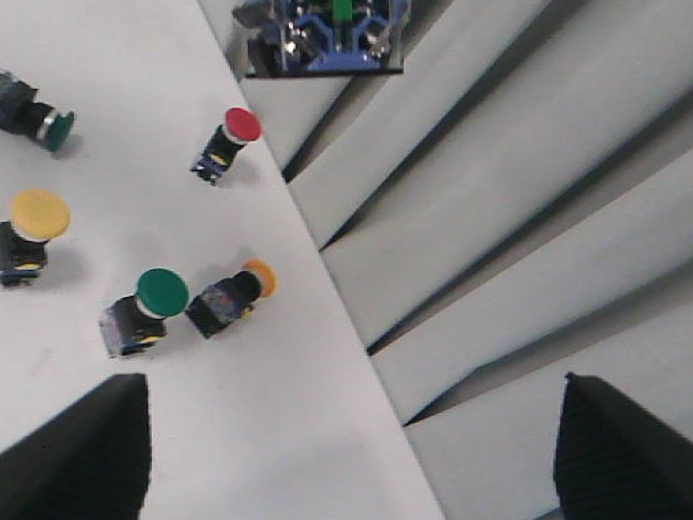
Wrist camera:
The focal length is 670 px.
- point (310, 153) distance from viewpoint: 754 millimeters
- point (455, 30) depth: 554 millimeters
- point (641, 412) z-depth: 99 millimeters
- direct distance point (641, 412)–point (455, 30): 503 millimeters
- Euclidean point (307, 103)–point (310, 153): 64 millimeters
